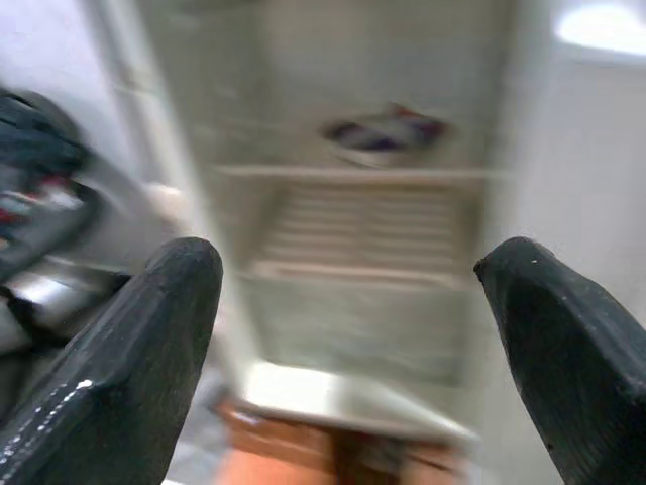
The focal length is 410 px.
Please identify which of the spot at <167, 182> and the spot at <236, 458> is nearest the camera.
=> spot at <167, 182>
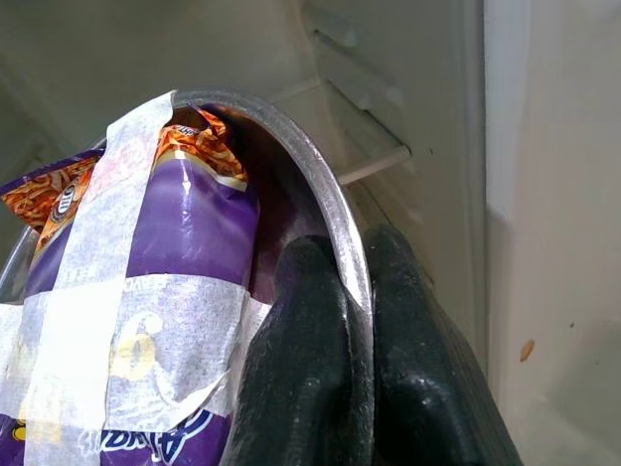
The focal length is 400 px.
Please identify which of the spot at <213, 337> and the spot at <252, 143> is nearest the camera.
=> spot at <213, 337>
